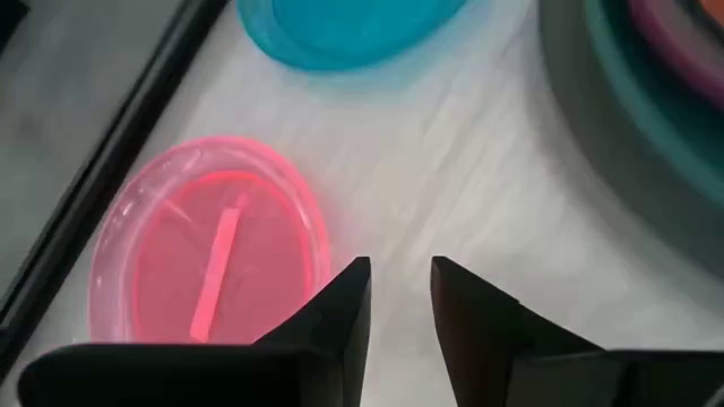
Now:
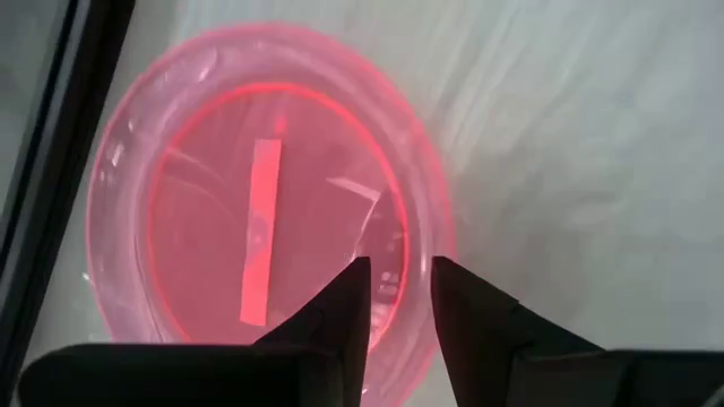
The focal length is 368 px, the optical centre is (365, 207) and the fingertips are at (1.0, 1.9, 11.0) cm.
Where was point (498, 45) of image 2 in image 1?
[375, 172]
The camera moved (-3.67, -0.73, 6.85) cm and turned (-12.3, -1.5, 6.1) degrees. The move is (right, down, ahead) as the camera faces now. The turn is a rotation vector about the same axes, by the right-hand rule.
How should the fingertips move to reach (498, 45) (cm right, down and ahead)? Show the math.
Match in image 1: (375, 172)
Lens distortion: small
With the camera's turn undone = (375, 172) rotated by (12.3, 1.5, -6.1) degrees = (377, 88)
Parallax in x = 377 − 498 = -121 px
Pixels from centre = 377 − 365 = 12 px
Depth = (focal length × move right − pixels from centre × move ahead) ÷ parallax = (368 × (-3.67) − 12 × 6.85) ÷ (-121) = (-1350.56 − 82.2) ÷ (-121) = -1432.76 ÷ (-121) = 11.8 cm
Right of the camera = (x − centre x) × depth ÷ focal length = (498 − 365) × 11.8 ÷ 368 = 4.3 cm
Down from the camera = (y − centre y) × depth ÷ focal length = (45 − 207) × 11.8 ÷ 368 = -5.2 cm
From the fingertips = (right, down, depth) − fingertips = (4.3, -5.2, 11.8) − (1.0, 1.9, 11.0) = (3.3, -7.1, 0.8) cm
Between the fingers? no
